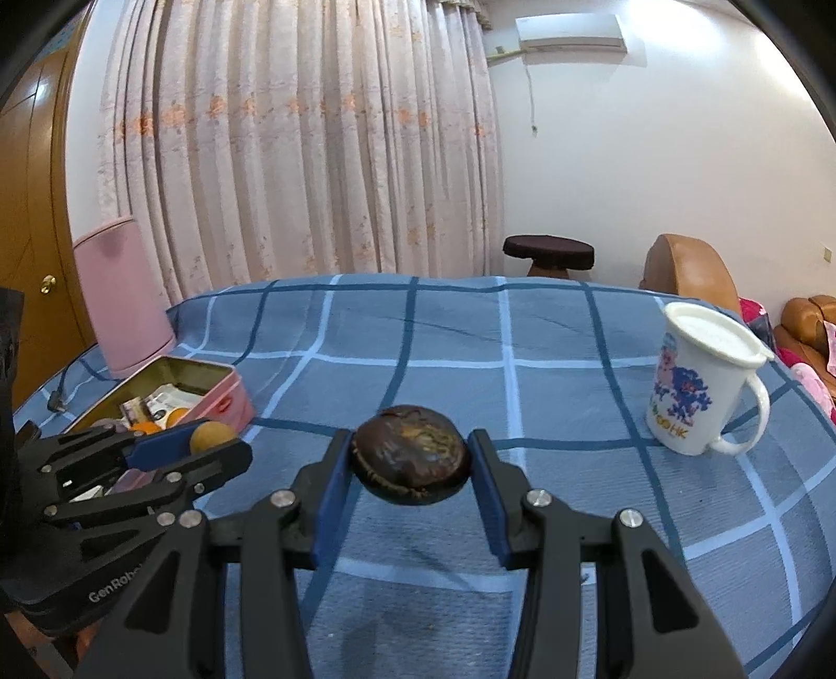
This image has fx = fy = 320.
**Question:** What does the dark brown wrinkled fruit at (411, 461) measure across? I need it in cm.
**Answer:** Approx. 4.0 cm.

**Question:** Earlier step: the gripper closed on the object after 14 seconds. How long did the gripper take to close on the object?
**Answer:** 14 seconds

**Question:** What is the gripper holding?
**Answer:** A dark brown, wrinkled round object

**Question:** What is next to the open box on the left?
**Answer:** A tall pink cylindrical object

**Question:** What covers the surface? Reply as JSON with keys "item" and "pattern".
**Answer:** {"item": "blue cloth", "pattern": "checked"}

